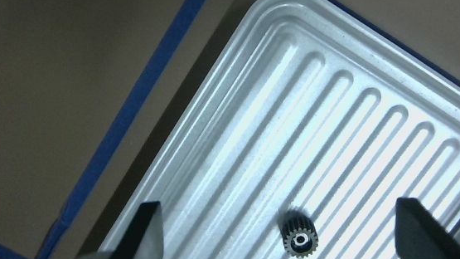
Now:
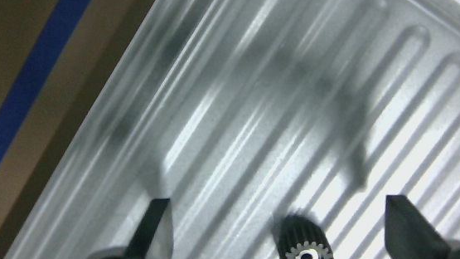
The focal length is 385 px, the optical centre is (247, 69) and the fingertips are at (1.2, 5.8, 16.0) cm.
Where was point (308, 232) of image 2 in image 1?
[301, 221]
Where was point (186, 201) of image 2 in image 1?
[220, 201]
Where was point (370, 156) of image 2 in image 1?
[343, 172]
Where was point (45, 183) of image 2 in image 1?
[138, 181]
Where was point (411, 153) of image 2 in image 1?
[370, 171]
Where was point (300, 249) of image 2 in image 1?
[296, 233]
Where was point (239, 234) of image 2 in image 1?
[255, 223]
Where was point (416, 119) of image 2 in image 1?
[374, 149]
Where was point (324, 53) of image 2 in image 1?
[311, 106]
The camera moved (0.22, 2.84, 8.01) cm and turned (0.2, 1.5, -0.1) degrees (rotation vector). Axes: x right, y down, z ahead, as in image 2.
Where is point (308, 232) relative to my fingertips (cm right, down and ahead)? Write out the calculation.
In image 1: (301, 221)
Lens distortion: small
Corrected for the turn = (301, 221) rotated by (-0.2, -1.5, 0.1) degrees = (291, 222)
Disparity in x = 291 - 308 = -17 px
Pixels from centre = 291 - 247 = 44 px
Depth = (focal length * move right - pixels from centre * move ahead) / disparity = (385 * 0.22 - 44 * 8.01) / (-17) = (84.7 - 352.44) / (-17) = -267.74 / (-17) = 15.7 cm
Right of the camera = (x - centre x) * depth / focal length = (308 - 247) * 15.7 / 385 = 2.5 cm
Down from the camera = (y - centre y) * depth / focal length = (232 - 69) * 15.7 / 385 = 6.6 cm
From the fingertips = (right, down, depth) - fingertips = (2.5, 6.6, 15.7) - (1.2, 5.8, 16.0) = (1.3, 0.8, -0.3) cm
Between the fingers? yes
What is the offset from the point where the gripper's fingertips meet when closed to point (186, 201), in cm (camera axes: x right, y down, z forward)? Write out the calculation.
In image 1: (220, 201)
Lens distortion: small
Corrected for the turn = (220, 201) rotated by (-0.2, -1.5, 0.1) degrees = (210, 203)
Disparity in x = 210 - 186 = 24 px
Pixels from centre = 210 - 247 = -37 px
Depth = (focal length * move right - pixels from centre * move ahead) / disparity = (385 * 0.22 - (-37) * 8.01) / 24 = (84.7 - (-296.37)) / 24 = 381.07 / 24 = 15.9 cm
Right of the camera = (x - centre x) * depth / focal length = (186 - 247) * 15.9 / 385 = -2.5 cm
Down from the camera = (y - centre y) * depth / focal length = (201 - 69) * 15.9 / 385 = 5.5 cm
From the fingertips = (right, down, depth) - fingertips = (-2.5, 5.5, 15.9) - (1.2, 5.8, 16.0) = (-3.7, -0.3, -0.1) cm
Between the fingers? maybe
